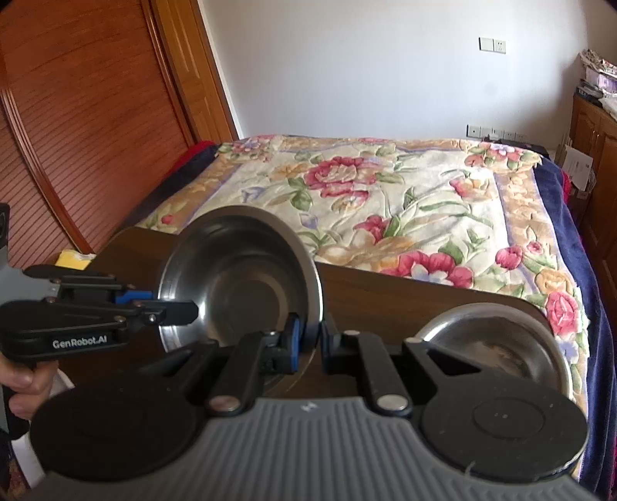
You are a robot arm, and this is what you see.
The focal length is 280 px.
range to the spot at (x=189, y=61): 1603 mm.
the spot at (x=331, y=342)–the spot at (x=529, y=261) distance: 684 mm.
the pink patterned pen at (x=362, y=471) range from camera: Not in the image.
